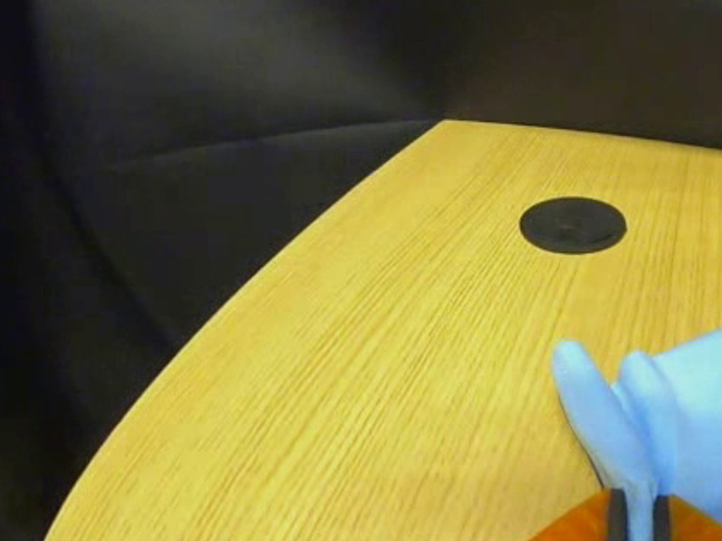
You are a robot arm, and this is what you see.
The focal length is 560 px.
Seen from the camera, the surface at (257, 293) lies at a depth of 249 millimetres.
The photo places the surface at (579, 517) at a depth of 116 millimetres.
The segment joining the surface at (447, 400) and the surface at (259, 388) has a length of 70 millimetres.
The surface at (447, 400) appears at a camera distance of 173 millimetres.
